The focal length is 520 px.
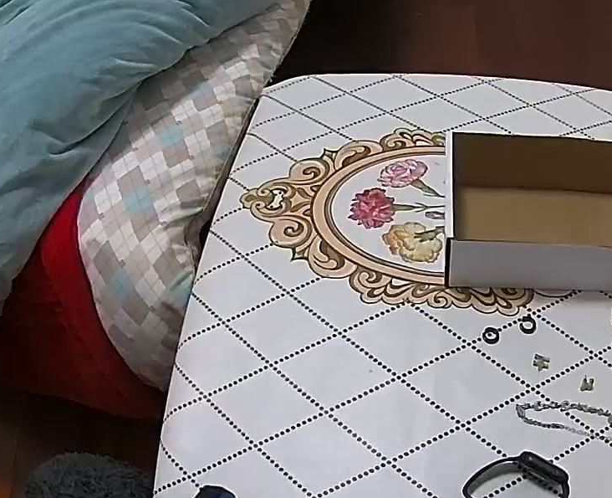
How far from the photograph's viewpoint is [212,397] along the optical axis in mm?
411

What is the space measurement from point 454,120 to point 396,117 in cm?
6.3

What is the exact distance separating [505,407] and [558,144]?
23.7 centimetres

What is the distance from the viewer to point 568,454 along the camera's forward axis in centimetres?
32.0

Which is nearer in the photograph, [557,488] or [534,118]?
[557,488]

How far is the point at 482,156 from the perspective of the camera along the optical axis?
0.44 metres

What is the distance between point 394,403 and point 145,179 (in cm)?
34.6

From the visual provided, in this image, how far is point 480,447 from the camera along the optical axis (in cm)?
34.0

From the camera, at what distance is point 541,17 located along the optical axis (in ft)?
4.52

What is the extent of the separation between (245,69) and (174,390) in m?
0.42

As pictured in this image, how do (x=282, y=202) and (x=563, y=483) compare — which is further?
(x=282, y=202)

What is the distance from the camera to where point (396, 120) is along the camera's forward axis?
55.0 cm

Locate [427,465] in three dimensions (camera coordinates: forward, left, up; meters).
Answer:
(0.342, -0.085, -0.157)

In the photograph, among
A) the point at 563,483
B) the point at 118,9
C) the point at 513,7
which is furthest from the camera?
the point at 513,7

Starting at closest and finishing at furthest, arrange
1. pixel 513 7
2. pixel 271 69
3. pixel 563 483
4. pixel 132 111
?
pixel 563 483 → pixel 132 111 → pixel 271 69 → pixel 513 7

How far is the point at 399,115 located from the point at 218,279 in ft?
0.86

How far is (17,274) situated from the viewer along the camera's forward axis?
495 millimetres

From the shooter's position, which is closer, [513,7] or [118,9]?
[118,9]

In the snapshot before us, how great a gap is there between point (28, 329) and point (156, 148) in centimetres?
26.5

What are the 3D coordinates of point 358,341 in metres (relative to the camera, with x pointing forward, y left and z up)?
(0.411, -0.042, -0.075)

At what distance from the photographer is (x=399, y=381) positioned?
0.38 m

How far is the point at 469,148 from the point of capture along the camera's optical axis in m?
0.44

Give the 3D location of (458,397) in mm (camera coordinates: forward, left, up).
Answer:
(366, -115, -113)
